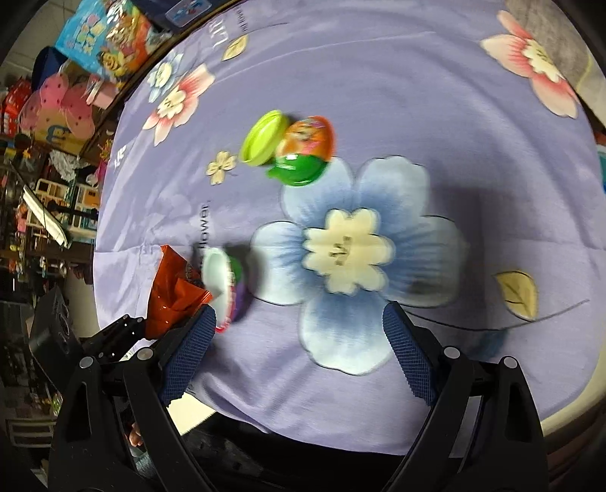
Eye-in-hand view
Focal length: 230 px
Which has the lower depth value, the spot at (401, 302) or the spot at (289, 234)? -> The spot at (401, 302)
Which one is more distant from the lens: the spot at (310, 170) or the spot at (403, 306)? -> The spot at (310, 170)
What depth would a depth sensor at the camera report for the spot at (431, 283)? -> Approximately 5.3 in
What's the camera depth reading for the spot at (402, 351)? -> Approximately 3.5 in
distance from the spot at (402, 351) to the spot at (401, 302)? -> Approximately 2.3 in
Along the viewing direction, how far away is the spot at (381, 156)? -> Approximately 6.3 in
